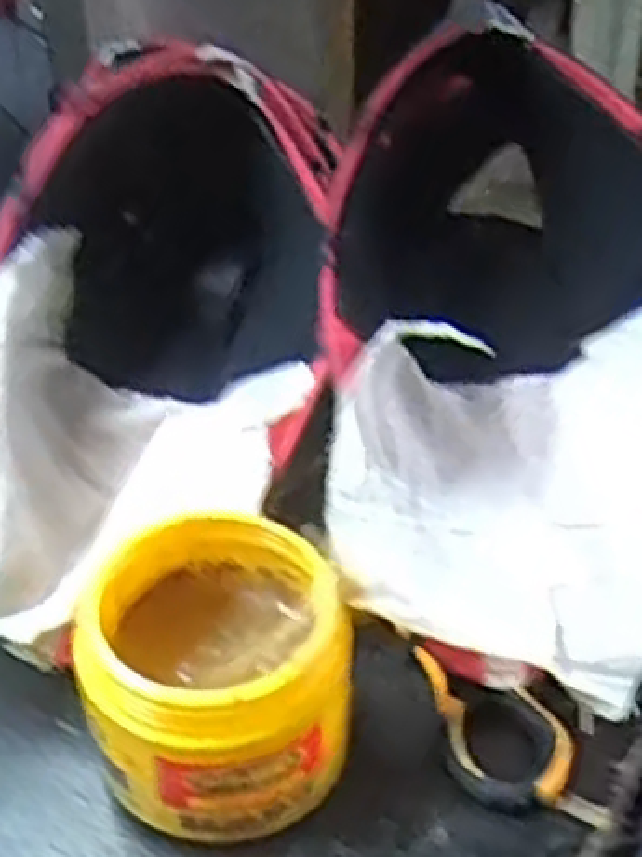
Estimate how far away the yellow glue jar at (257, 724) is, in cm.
45.2
